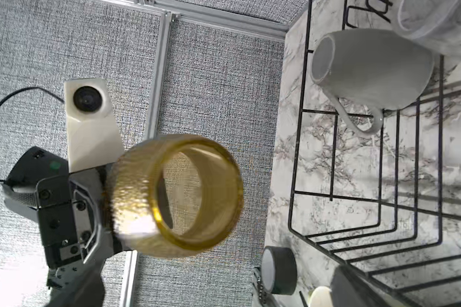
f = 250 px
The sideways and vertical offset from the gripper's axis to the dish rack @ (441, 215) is 23.4 cm right and 9.3 cm down.
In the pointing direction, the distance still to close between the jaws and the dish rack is 14.0 cm.
